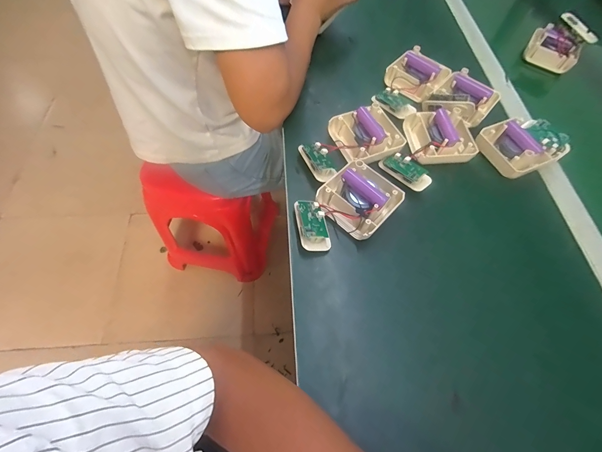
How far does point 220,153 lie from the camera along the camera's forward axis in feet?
2.055

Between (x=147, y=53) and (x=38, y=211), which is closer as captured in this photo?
(x=147, y=53)

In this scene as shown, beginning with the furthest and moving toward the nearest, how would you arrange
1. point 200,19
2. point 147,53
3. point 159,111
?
point 159,111 > point 147,53 > point 200,19

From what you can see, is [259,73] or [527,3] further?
[527,3]

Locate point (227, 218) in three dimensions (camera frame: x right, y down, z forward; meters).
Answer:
(-0.213, -0.021, 0.857)

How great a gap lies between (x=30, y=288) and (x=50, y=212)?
299 mm

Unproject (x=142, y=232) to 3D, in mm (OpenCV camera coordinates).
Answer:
(-647, 25, 1201)

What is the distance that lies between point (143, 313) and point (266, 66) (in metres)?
1.014

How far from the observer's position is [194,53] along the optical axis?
44.5 cm

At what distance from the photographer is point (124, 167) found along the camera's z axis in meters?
1.271

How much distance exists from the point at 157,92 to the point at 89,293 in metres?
0.936

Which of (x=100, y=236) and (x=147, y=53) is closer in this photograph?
(x=147, y=53)

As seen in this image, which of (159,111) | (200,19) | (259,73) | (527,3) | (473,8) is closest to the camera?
(200,19)

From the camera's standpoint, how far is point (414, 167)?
1.406 feet

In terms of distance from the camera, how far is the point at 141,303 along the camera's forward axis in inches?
43.00

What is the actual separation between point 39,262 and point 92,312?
0.967 ft

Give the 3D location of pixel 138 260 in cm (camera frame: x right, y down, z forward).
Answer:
(-64.0, 13.7, 115.6)

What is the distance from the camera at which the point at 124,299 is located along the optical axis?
3.595 feet

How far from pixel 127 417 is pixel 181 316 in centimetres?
98.5

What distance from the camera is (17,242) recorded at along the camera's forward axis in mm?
1126

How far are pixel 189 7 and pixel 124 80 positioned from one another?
22.5 centimetres

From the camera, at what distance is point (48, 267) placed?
110.9 cm

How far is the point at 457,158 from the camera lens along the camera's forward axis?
0.454 metres
